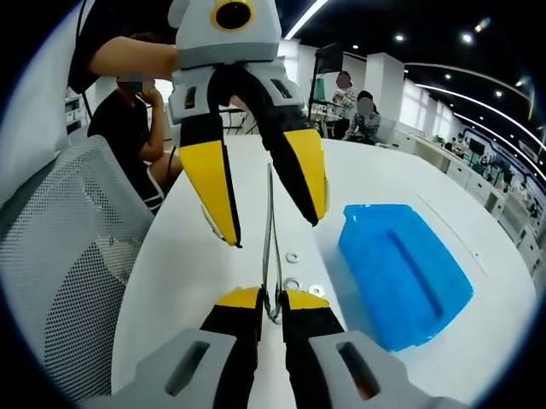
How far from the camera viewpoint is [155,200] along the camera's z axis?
0.64m

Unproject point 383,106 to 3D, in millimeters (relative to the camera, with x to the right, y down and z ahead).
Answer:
(2449, -2281, 3008)

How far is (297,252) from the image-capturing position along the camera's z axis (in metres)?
0.20

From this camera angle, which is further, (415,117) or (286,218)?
(415,117)

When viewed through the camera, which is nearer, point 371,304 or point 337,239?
point 371,304

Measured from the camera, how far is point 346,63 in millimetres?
3159

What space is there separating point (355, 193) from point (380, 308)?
0.25m

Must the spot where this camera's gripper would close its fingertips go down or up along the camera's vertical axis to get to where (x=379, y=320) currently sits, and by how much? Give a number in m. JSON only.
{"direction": "down", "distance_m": 0.043}

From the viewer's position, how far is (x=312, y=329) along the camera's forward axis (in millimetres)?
64

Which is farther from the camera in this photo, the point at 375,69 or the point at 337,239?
the point at 375,69

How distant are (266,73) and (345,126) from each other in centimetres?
243.5

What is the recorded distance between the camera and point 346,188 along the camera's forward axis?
1.129 feet

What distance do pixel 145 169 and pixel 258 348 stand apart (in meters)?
0.72

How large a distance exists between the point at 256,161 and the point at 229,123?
374.9 centimetres

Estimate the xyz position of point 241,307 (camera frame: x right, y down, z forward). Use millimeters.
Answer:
(-16, 51, 81)

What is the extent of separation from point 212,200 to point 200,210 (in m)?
0.20

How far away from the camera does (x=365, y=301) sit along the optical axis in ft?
0.49

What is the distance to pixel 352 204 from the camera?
0.30m

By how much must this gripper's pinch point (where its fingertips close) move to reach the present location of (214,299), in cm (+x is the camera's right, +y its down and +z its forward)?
(-5.9, 2.3, 2.0)

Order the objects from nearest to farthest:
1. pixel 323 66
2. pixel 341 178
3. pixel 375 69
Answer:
pixel 341 178
pixel 323 66
pixel 375 69

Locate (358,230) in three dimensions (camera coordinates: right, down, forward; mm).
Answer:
(85, 23, 167)

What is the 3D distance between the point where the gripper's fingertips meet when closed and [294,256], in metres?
0.08

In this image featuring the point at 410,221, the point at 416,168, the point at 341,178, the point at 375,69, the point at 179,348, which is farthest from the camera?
the point at 375,69

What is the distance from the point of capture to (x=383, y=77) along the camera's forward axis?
259.4 cm

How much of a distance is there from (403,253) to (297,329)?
0.718ft

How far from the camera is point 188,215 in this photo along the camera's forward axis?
24.0 cm

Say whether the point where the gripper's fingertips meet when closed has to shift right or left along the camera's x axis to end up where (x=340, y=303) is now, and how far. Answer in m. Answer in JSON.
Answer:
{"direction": "right", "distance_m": 0.061}
